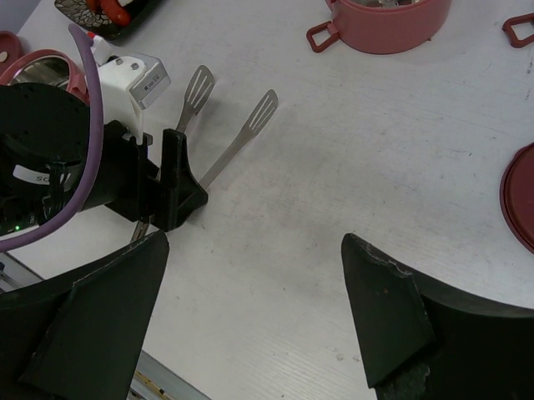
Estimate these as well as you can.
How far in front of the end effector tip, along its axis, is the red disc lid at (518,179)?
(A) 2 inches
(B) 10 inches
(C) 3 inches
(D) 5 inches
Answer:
D
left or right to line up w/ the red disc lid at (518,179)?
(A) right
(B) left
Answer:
A
